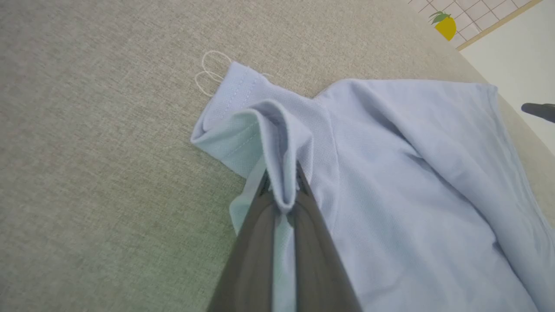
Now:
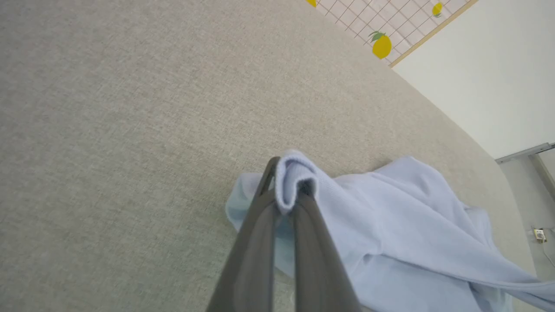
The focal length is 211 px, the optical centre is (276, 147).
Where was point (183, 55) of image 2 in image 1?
[227, 35]
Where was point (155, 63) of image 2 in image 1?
[193, 45]
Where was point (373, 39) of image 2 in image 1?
[435, 20]
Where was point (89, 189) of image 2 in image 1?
[108, 206]
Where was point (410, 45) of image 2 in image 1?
[479, 30]
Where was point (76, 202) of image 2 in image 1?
[93, 222]
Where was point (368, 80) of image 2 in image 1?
[444, 74]
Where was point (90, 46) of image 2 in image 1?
[116, 21]
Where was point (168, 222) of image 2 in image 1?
[200, 252]
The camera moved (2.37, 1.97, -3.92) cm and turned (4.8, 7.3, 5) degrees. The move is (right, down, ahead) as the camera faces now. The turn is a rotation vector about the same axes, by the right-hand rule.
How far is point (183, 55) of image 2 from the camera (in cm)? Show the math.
In image 1: (227, 35)
Lens distortion: small
Without the rotation = (227, 35) rotated by (-4.8, -7.3, -5) degrees = (191, 59)
Disparity in x = 191 - 183 = 8 px, too small to triangulate
Depth ≈ 18.8 cm
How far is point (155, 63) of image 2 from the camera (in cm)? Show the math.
In image 1: (193, 45)
Lens distortion: small
Without the rotation = (193, 45) rotated by (-4.8, -7.3, -5) degrees = (156, 69)
Disparity in y = 69 - 63 = 6 px, too small to triangulate
Depth ≈ 17.3 cm
